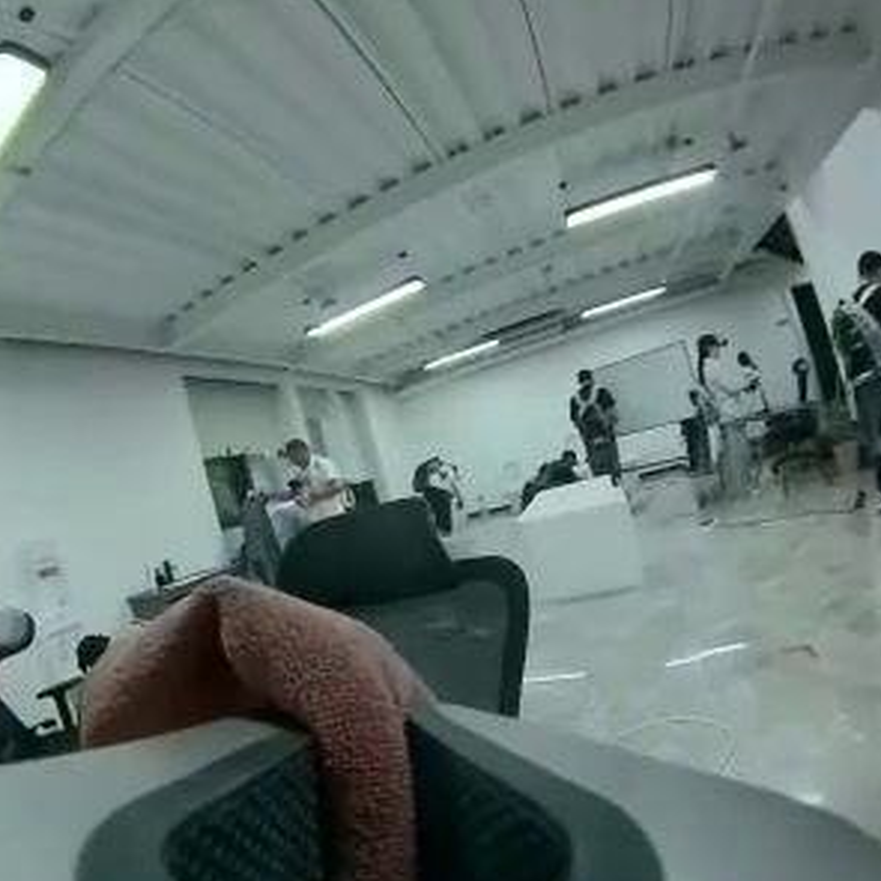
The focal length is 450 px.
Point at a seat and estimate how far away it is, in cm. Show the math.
Location: (380, 565)
Edges: (322, 523), (523, 664)
Apparent span = sqrt((523 - 322)**2 + (664 - 523)**2) = 246 px
Physical span ~ 42.8 cm
Distance from the camera = focal length * physical span / apparent span = 450 * 42.8 / 246 = 78.3 cm
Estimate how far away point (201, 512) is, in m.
4.04
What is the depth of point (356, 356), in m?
5.34
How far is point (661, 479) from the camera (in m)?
5.11
